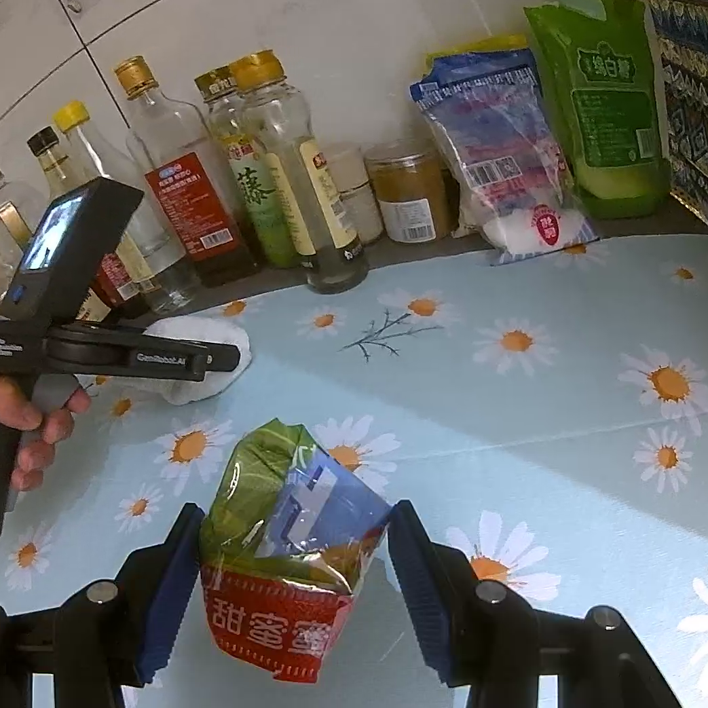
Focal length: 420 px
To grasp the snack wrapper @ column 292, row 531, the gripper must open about 5 cm.
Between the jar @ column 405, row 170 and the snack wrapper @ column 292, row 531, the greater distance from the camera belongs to the jar.
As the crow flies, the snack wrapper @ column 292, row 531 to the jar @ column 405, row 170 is 31 cm.
